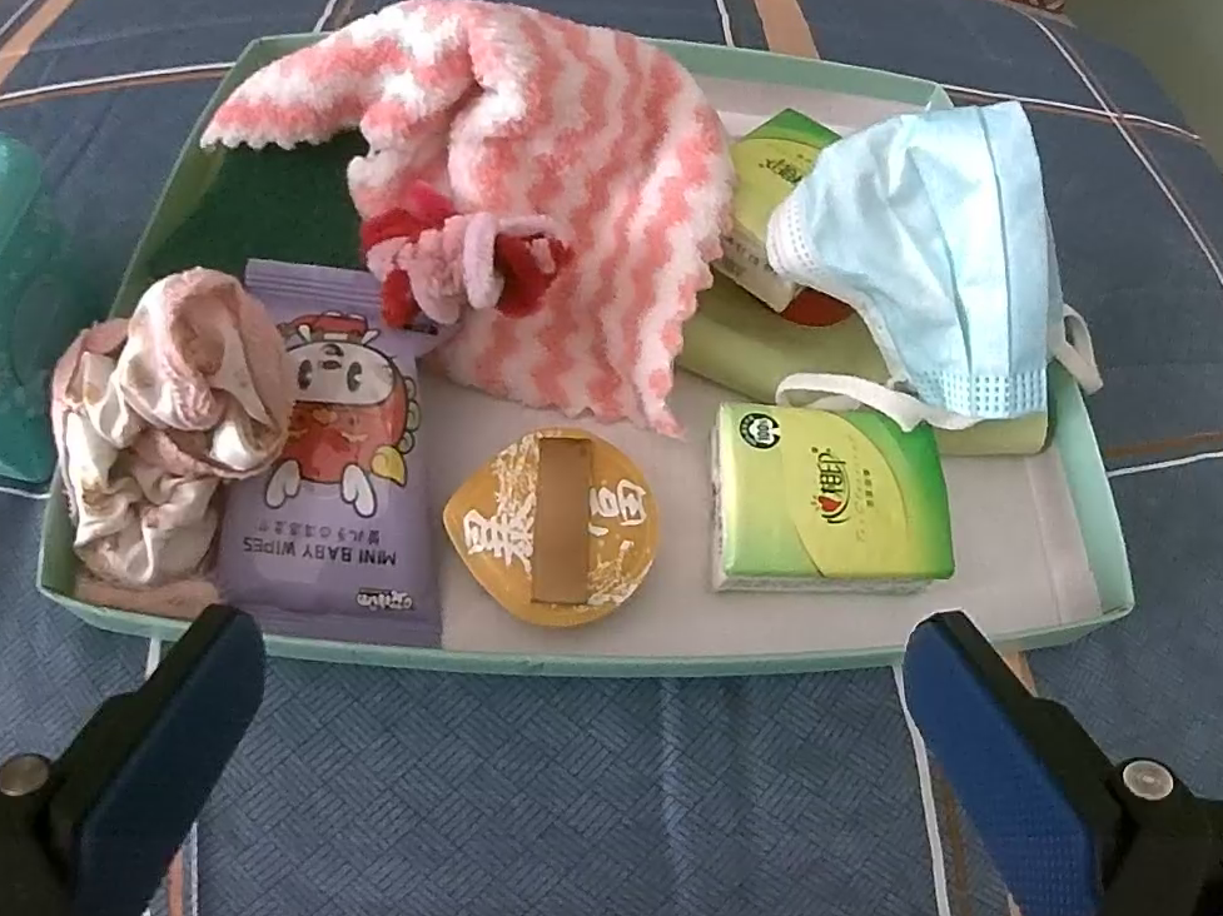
If the round yellow packet located at x=558, y=521 were packed so it is in the same image column as the blue face mask, would that mean pushing it right?
a: yes
b: no
-> a
After exchanging the two side halves of this picture, would the right half contain the blue face mask?
a: no
b: yes
-> a
If a push sent the round yellow packet located at x=558, y=521 sliding toward the tissue pack, which direction would it head from the camera's viewpoint, right or left?
a: left
b: right
-> b
After spinning the image half a turn, is the crumpled pink cloth located at x=164, y=421 on the right-hand side?
a: no
b: yes
-> b
Viewing this photo on a small screen that starts at the top and scrolls down, which of the tissue pack or the blue face mask comes into view first?
a: the tissue pack
b: the blue face mask
-> b
Seen from the camera, is the motion left or right when the hand shifts sideways from where the tissue pack is to where the red-and-pink scrunchie is?
a: right
b: left
-> b
